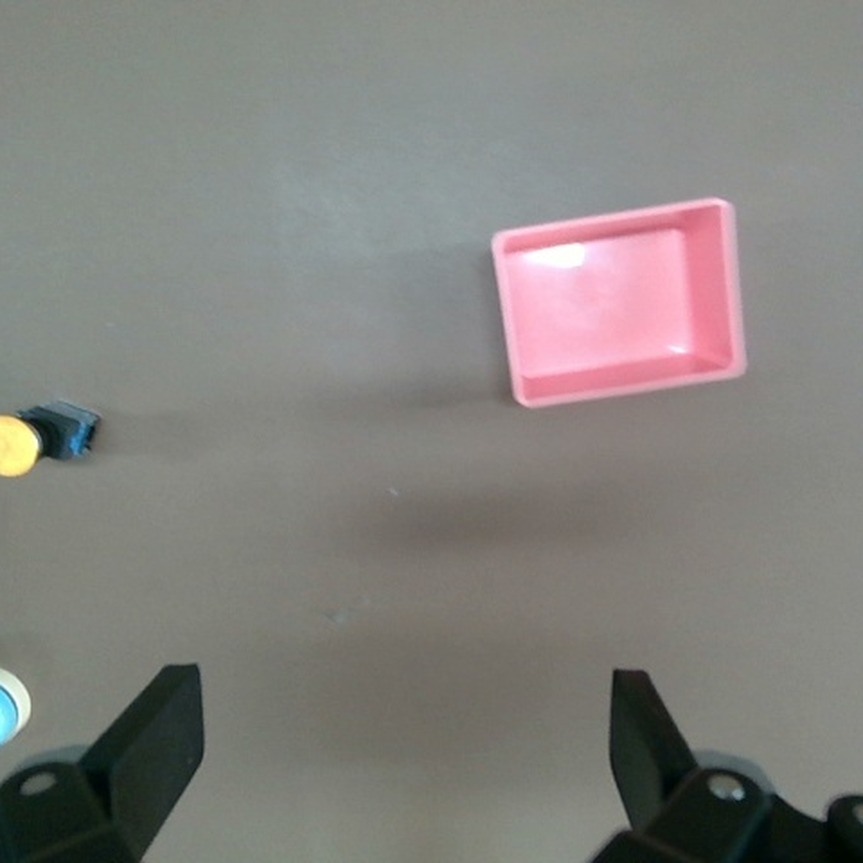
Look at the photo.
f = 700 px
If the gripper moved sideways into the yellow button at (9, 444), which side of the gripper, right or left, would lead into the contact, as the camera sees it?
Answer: left
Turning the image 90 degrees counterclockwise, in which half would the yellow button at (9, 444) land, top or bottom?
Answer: bottom
